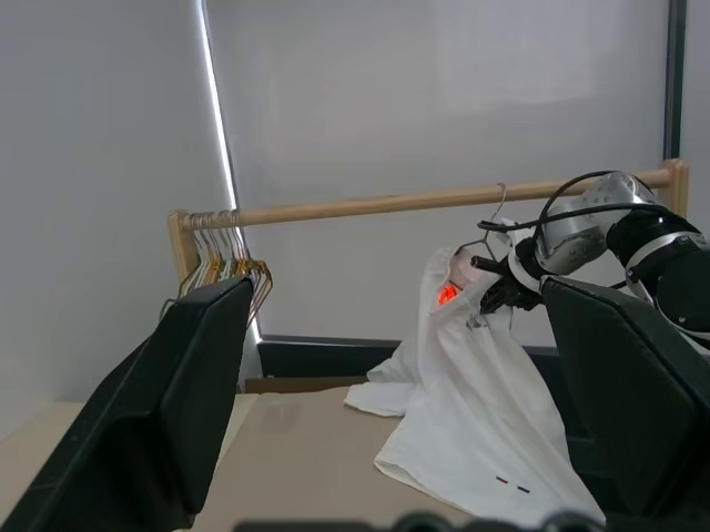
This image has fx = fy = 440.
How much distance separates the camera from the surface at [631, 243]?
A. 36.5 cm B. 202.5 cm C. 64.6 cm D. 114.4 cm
A. 36.5 cm
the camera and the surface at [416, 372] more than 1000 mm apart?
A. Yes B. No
B. No
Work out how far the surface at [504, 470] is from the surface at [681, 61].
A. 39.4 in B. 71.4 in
A. 39.4 in
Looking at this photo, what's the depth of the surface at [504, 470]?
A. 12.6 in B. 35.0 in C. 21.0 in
C. 21.0 in
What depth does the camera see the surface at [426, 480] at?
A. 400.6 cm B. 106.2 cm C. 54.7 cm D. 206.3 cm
C. 54.7 cm
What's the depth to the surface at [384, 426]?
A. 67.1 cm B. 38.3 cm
A. 67.1 cm
